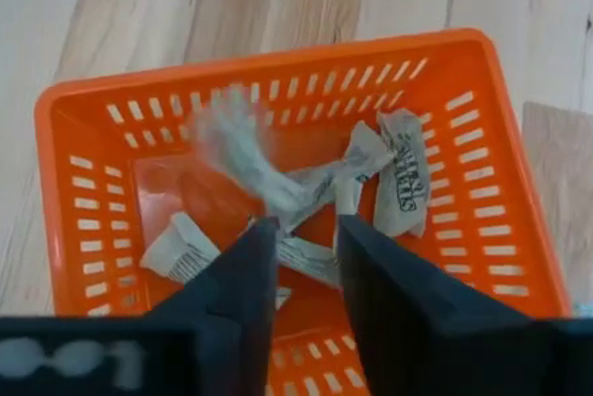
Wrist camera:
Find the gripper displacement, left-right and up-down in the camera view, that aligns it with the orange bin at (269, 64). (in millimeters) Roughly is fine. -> 11 millimeters to the left, then 37 millimeters up.
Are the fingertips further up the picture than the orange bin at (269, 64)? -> No.
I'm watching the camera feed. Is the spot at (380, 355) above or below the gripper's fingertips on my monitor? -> Below.
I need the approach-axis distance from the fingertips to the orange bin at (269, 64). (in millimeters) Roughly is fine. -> Roughly 45 millimeters.
